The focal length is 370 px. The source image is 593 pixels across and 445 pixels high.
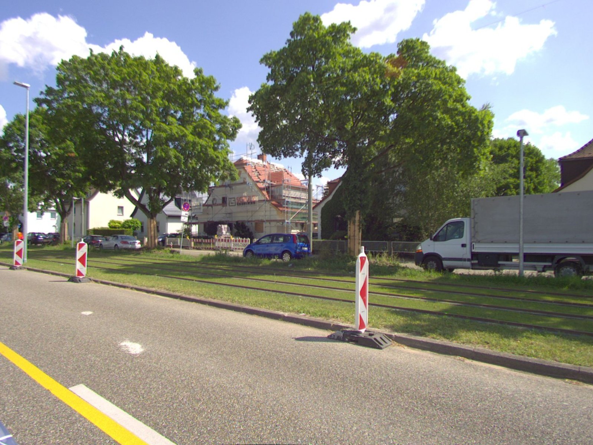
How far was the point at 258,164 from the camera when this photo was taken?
1715 inches

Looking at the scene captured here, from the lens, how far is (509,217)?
13.2 meters

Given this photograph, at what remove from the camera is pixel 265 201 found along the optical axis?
121 feet

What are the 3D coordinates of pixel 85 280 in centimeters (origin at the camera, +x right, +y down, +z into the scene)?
(-643, 173, 1080)

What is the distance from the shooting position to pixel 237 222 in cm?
3856

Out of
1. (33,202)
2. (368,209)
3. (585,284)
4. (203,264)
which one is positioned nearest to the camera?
(585,284)

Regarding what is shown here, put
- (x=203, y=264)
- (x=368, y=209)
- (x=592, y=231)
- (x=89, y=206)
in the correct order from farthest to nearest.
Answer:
(x=89, y=206), (x=203, y=264), (x=368, y=209), (x=592, y=231)

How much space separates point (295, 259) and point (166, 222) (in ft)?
114

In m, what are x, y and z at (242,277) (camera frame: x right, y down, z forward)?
(-1.90, 1.87, 12.74)

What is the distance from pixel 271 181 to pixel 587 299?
3379 centimetres

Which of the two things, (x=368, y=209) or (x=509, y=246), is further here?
(x=368, y=209)

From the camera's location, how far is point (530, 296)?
9.46 m

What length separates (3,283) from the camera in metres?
10.2

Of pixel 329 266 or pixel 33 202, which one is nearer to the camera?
pixel 329 266

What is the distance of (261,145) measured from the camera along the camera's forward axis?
1843cm

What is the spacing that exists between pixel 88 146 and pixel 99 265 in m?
9.70

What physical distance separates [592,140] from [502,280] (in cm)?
2034

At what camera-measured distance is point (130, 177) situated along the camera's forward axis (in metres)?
25.4

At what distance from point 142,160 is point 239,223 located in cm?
1187

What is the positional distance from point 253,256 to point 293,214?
65.1ft

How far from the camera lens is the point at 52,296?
8076mm

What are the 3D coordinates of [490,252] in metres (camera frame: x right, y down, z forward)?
(6.70, 1.02, 13.46)

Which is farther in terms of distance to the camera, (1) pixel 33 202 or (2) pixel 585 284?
(1) pixel 33 202
